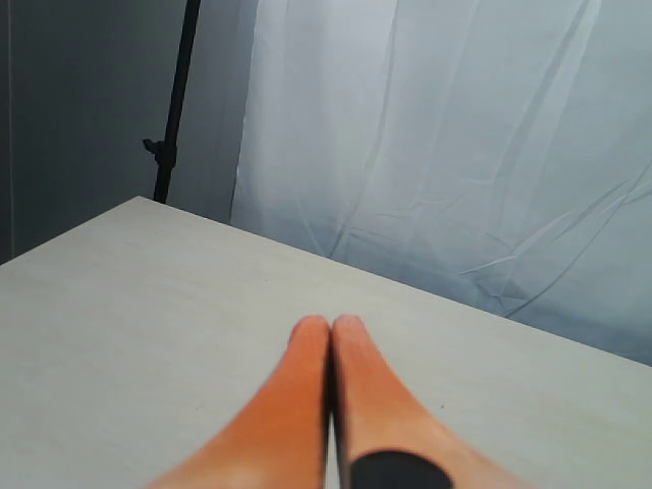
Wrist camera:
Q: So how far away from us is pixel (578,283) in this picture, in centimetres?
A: about 72.1 cm
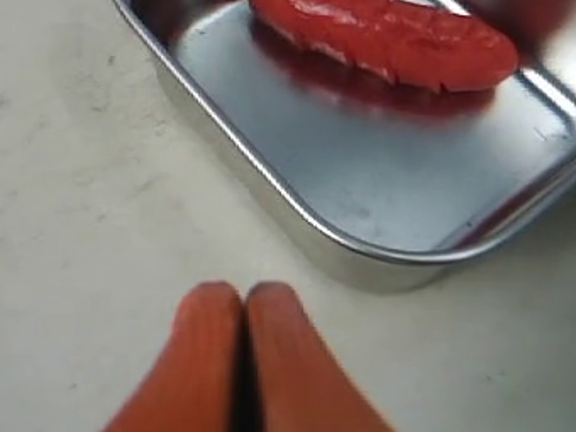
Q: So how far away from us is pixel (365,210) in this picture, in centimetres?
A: about 27.5 cm
